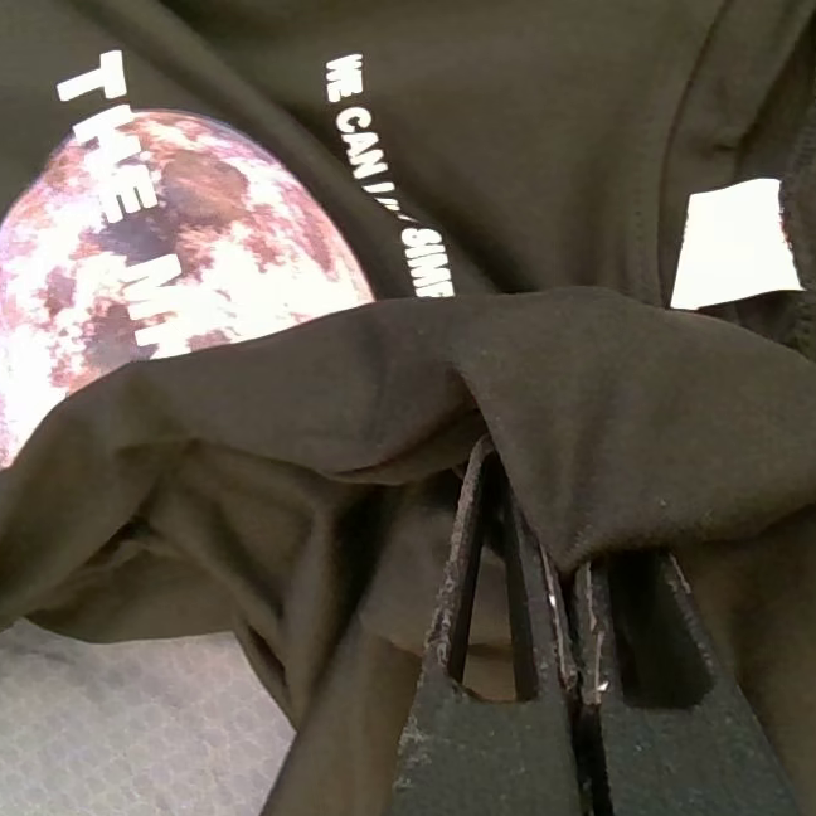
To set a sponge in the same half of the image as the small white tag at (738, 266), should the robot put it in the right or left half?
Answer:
right
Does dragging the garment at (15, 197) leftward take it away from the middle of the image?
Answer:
yes
